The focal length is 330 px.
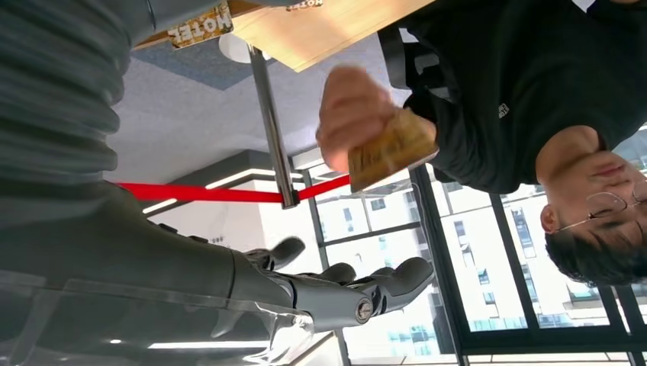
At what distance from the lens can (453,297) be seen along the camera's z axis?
3186 millimetres

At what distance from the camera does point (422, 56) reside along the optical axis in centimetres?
74.9

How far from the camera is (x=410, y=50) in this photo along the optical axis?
0.76m

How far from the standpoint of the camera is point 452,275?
3242 millimetres

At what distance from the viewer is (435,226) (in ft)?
10.75

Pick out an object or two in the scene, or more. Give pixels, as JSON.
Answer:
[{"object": "card", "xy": [391, 149]}]
